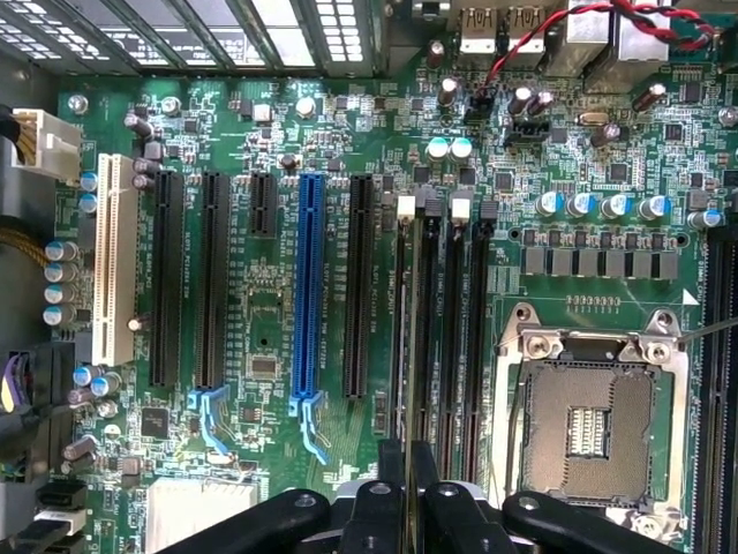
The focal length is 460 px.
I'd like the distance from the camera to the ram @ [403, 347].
Roughly 18.8 cm.

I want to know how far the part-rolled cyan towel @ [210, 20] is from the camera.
No part-rolled cyan towel in this image.

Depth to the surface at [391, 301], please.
Roughly 19.0 cm.

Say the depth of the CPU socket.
Roughly 18.4 cm.

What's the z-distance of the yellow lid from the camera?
Yellow lid not visible.

